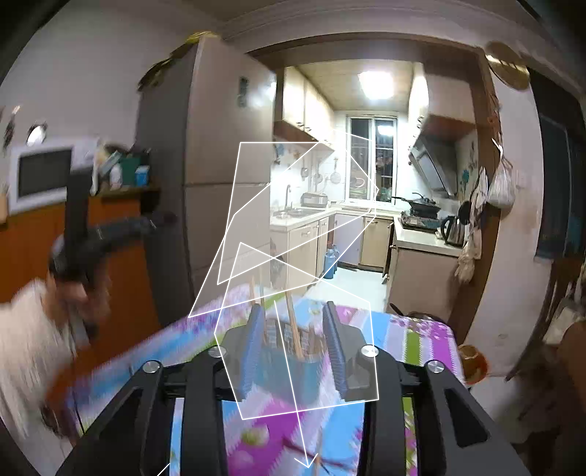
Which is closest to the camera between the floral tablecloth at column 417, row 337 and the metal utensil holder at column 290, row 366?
Should be the metal utensil holder.
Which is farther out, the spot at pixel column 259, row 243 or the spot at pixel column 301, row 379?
My answer is the spot at pixel column 259, row 243.
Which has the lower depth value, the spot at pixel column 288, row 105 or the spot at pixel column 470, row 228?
That's the spot at pixel column 470, row 228.
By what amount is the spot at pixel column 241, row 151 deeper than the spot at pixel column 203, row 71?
Approximately 31.7 cm.
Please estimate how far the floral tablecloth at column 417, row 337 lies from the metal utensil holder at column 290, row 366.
42.4 cm
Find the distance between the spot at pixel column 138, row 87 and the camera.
The camera is 85.4 cm from the spot at pixel column 138, row 87.
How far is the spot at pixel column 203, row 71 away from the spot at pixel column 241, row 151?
About 43.3 cm.
